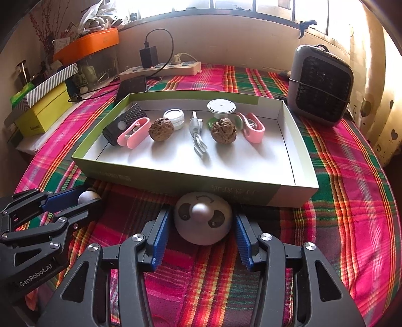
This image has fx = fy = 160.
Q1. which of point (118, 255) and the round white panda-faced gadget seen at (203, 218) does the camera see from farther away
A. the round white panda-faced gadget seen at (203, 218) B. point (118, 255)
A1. A

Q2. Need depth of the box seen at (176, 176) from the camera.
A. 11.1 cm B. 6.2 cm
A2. A

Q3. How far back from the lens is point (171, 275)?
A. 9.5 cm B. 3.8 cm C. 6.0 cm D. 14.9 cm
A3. A

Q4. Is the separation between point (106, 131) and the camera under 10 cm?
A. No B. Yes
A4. A

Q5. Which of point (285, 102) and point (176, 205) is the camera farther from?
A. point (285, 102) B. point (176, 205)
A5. A

